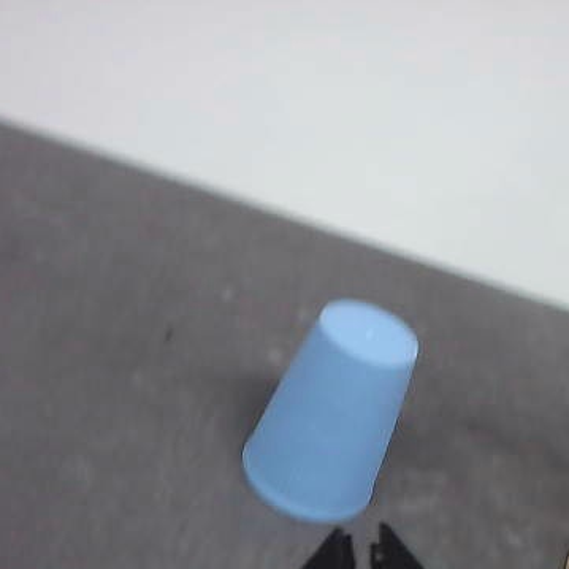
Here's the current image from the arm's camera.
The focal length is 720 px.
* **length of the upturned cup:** 12.9 cm.
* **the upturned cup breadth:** 7.1 cm.
